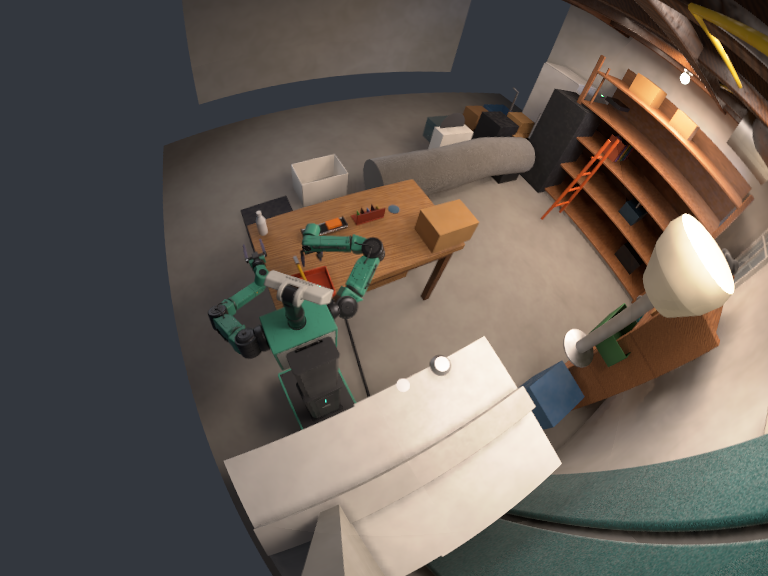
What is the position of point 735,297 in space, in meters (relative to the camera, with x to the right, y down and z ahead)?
(3.091, 0.084, 1.516)

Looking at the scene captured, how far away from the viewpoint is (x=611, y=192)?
10.905 ft

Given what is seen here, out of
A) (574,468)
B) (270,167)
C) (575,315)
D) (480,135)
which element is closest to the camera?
(574,468)

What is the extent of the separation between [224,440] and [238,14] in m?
5.330

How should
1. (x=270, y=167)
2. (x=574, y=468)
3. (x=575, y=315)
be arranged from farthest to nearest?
(x=270, y=167), (x=575, y=315), (x=574, y=468)

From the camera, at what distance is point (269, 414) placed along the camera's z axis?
6.591 feet

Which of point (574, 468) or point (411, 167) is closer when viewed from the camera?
point (574, 468)

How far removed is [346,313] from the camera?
3.874ft

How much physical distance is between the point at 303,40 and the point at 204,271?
418.0 cm

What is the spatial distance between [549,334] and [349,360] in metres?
1.861

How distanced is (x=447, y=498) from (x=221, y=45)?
576.3 cm

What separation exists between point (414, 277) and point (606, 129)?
3.542 metres

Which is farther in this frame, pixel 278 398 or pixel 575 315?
pixel 575 315

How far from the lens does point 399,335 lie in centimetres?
247.4

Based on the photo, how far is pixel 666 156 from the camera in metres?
2.584

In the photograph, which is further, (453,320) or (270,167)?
(270,167)

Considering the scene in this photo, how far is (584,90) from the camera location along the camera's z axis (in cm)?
260.0

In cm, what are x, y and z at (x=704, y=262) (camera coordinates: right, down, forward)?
(130.8, -10.4, 80.7)

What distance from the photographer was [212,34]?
122.11 inches

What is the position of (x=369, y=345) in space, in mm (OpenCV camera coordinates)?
(-111, 442, 2395)

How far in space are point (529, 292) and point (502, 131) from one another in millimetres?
2102

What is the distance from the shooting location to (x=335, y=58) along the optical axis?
4506 millimetres

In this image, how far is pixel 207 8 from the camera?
8.870 feet
